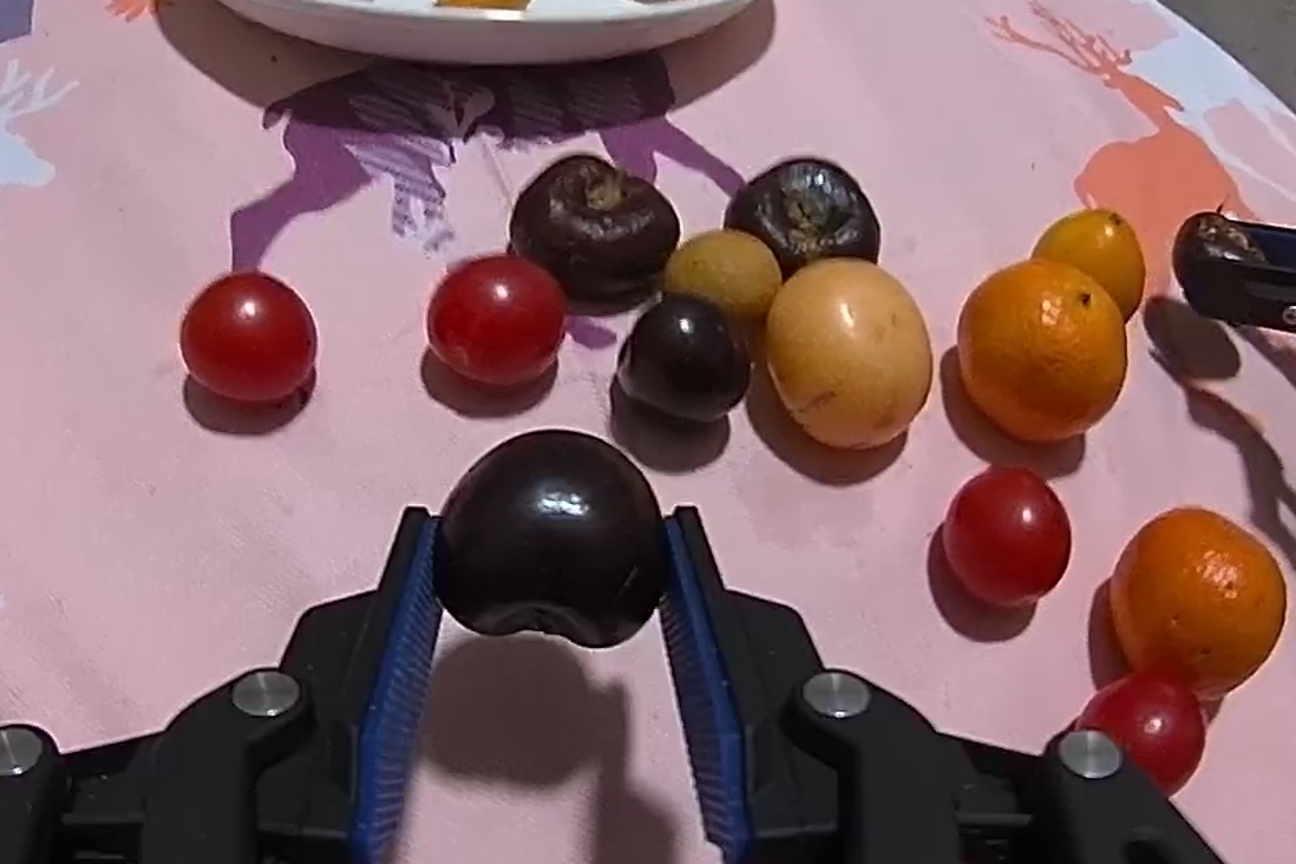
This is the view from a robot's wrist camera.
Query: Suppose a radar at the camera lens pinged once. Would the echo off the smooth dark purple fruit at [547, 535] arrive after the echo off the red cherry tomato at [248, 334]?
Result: no
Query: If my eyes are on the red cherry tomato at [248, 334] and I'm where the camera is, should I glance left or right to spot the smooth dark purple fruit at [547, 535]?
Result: right
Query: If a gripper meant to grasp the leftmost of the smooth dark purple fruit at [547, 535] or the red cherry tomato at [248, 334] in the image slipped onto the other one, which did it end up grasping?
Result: the smooth dark purple fruit
